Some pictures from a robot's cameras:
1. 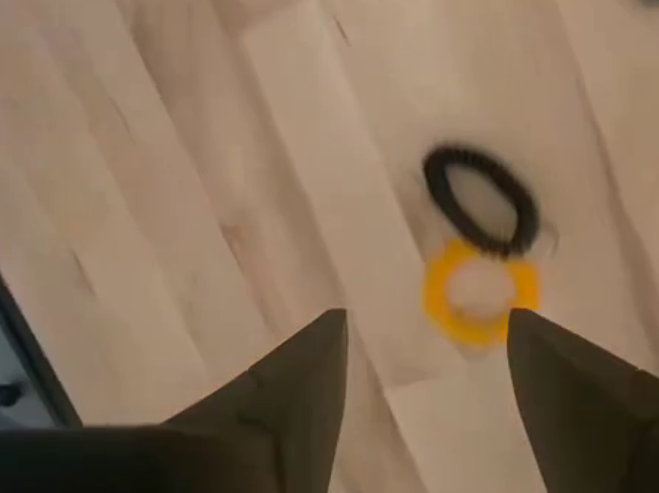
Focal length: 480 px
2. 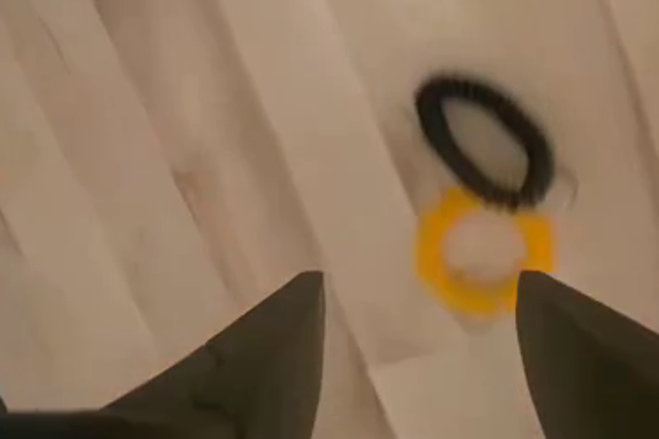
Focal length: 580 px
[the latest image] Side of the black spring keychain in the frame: right.
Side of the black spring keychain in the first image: right.
